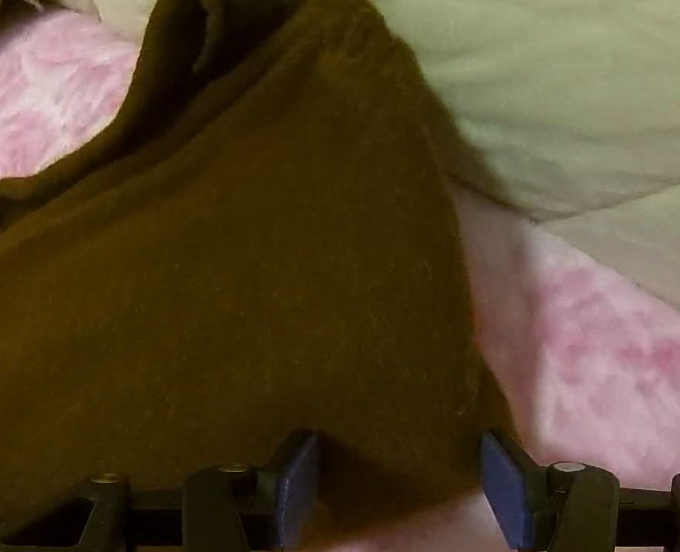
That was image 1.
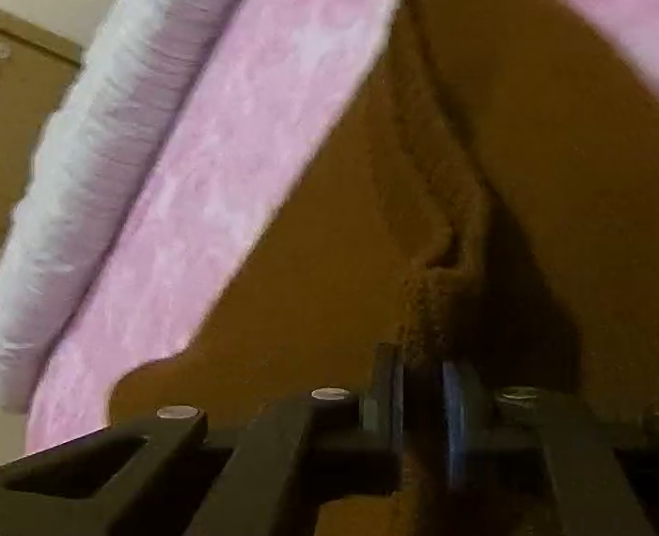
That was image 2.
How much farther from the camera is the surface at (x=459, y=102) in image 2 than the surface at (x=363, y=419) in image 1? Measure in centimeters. 4.0 cm
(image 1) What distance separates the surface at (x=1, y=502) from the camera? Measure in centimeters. 17.7 cm
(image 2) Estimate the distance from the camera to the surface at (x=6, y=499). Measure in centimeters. 6.9 cm
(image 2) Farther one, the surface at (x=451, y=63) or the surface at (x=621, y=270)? the surface at (x=451, y=63)
